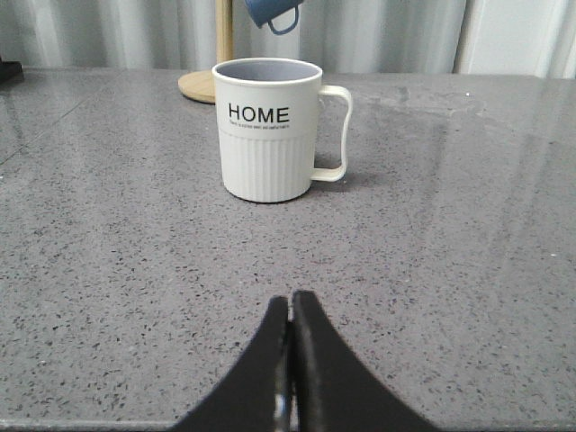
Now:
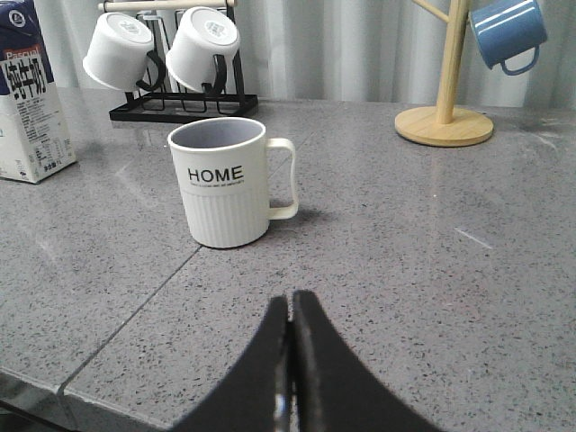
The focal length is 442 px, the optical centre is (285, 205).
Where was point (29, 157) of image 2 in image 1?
out of view
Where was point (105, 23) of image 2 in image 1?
out of view
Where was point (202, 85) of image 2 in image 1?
out of view
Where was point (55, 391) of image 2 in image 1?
out of view
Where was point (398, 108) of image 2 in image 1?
[184, 73]
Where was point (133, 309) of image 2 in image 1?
out of view
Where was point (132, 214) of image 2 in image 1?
out of view
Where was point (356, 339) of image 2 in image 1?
[126, 279]
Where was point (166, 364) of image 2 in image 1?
out of view
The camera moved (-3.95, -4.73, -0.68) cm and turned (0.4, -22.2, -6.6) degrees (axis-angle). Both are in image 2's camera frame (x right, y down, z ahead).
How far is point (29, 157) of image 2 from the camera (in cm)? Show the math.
In image 1: out of view, so can't triangulate
Estimated depth ≈ 53.1 cm
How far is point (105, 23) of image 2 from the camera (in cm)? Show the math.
In image 1: out of view, so can't triangulate
Estimated depth ≈ 65.0 cm
